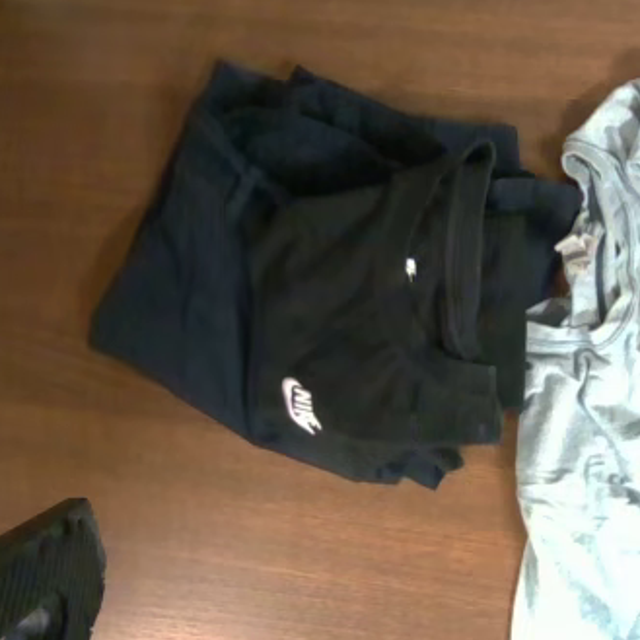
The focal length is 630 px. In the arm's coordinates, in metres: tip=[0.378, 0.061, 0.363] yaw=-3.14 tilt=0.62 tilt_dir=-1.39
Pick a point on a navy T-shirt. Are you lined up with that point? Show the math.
Navy T-shirt: at (333, 306)
Where the gripper would land, going straight down: (470, 434)
Offset right in the image ≈ -0.085 m
Offset up in the image ≈ 0.078 m
Image right, in the arm's axes = (cos(yaw), sin(yaw)) = (cos(-3.14), sin(-3.14)) = (-1.000, -0.002)
Image up, in the arm's axes = (-sin(yaw), cos(yaw)) = (0.002, -1.000)
Move = offset right × image right + offset up × image up = -0.085 × (-1.000, -0.002) + 0.078 × (0.002, -1.000) = (0.085, -0.078) m
Goal = tip + move = (0.378, 0.061) + (0.085, -0.078) = (0.463, -0.017) m
Distance to move = √(0.085² + (-0.078)²) = 0.115 m
Lined up (within 0.02 m)? 0.115 ≥ 0.02, so no
